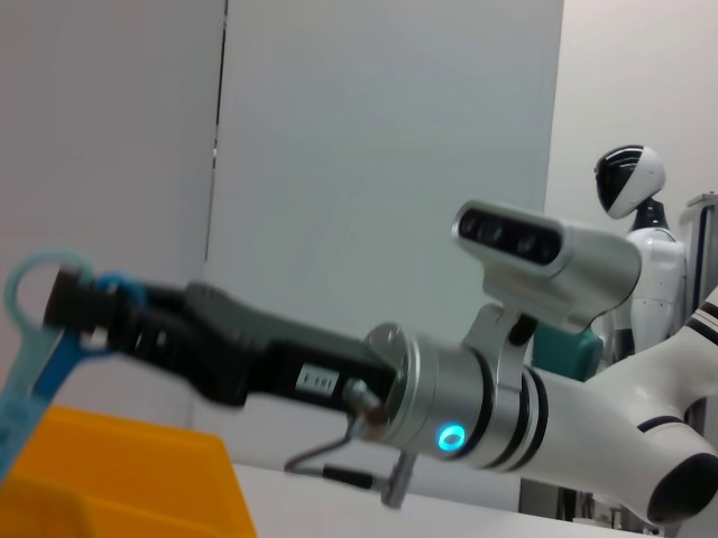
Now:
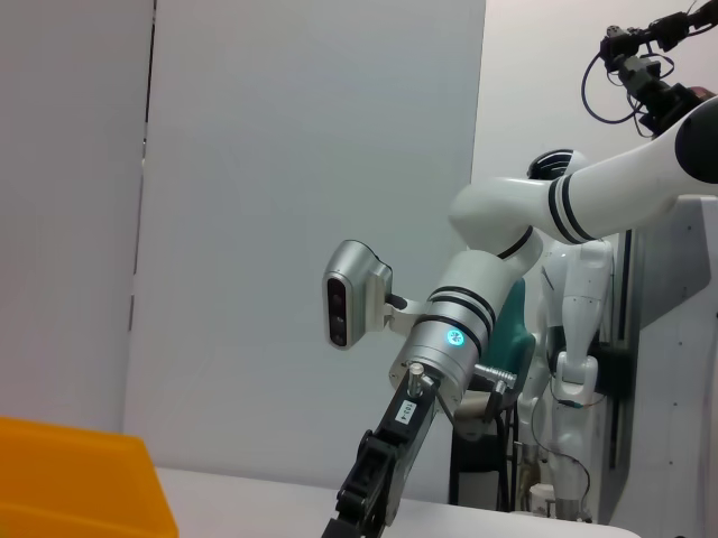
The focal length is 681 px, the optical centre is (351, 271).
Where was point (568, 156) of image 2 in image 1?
[638, 152]
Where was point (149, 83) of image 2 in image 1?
[221, 84]
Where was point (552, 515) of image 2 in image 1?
[616, 523]
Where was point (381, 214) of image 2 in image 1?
[451, 214]
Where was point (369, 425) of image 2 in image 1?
hidden
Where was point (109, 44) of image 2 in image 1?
[183, 46]
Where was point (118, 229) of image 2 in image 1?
[190, 228]
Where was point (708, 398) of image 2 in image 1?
out of view
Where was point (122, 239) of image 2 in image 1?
[194, 238]
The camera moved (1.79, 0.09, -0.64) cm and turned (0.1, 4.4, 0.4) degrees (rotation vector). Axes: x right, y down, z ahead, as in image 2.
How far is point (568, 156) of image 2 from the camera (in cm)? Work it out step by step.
Same point in image 1: (638, 152)
Lens distortion: small
Corrected for the turn = (638, 152) rotated by (-0.1, -4.4, -0.4) degrees = (577, 155)
Shift in x = 577 − 568 = 9 px, too small to triangulate
Estimated depth ≈ 194.4 cm
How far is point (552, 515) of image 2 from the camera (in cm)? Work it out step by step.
Same point in image 1: (616, 523)
Lens distortion: small
Corrected for the turn = (616, 523) rotated by (-0.1, -4.4, -0.4) degrees = (559, 516)
Shift in x = 559 − 552 = 7 px, too small to triangulate
Estimated depth ≈ 194.3 cm
